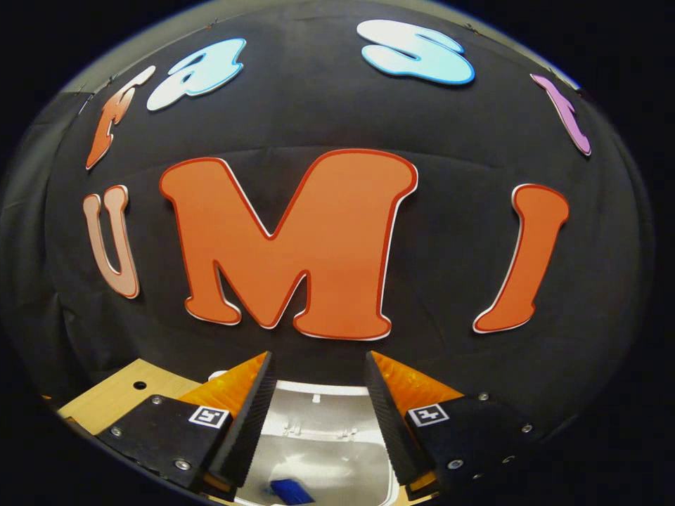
The distance between the lens and pixel [438, 390] is 8.5 cm.
As for pixel [216, 152] and pixel [251, 390], the farther away is pixel [216, 152].
The distance from the camera to pixel [295, 176] is 23.0 cm.
